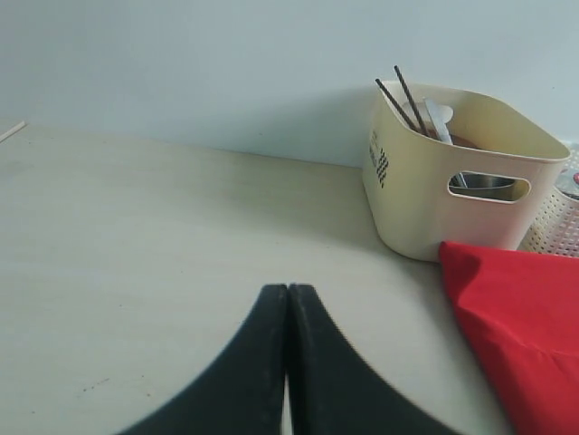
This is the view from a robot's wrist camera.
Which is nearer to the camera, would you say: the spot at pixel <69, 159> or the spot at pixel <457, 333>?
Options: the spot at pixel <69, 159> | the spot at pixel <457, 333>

the spot at pixel <457, 333>

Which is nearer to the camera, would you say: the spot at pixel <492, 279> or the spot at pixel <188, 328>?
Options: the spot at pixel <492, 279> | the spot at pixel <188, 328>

the spot at pixel <188, 328>

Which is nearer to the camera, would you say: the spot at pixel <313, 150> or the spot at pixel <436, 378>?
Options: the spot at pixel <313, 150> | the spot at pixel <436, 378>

the spot at pixel <436, 378>

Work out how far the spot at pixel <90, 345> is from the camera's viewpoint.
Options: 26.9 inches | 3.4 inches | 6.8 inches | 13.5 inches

13.5 inches

